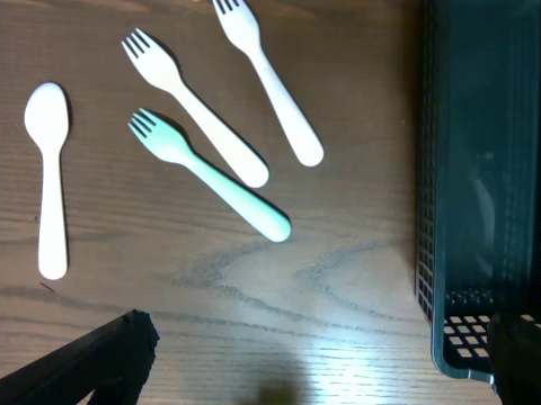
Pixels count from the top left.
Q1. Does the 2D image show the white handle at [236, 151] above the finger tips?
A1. Yes.

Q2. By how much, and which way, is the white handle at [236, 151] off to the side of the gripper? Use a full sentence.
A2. In the left-right direction, the white handle at [236, 151] is displaced from the claw by 6.6 cm to the left.

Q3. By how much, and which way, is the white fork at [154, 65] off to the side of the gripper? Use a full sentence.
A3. In the left-right direction, the white fork at [154, 65] is displaced from the claw by 12.9 cm to the left.

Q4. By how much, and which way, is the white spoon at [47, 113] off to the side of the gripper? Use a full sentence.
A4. In the left-right direction, the white spoon at [47, 113] is displaced from the claw by 21.7 cm to the left.

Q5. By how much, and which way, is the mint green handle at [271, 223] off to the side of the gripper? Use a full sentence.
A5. In the left-right direction, the mint green handle at [271, 223] is displaced from the claw by 3.8 cm to the left.

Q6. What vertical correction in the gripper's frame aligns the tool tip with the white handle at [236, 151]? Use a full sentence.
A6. The up/down move of the end effector in its own frame that lines it up with the white handle at [236, 151] is 2.1 cm down.

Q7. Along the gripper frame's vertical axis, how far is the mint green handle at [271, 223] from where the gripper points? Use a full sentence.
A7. The up/down move of the end effector in its own frame that lines it up with the mint green handle at [271, 223] is 7.7 cm down.

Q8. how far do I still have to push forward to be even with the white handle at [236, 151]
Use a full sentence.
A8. For the fingertips to be even with the white handle at [236, 151], the arm must advance 21.6 cm.

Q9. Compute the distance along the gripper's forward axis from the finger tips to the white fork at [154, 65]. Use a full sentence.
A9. The remaining forward travel before the fingers are even with the white fork at [154, 65] is 23.7 cm.

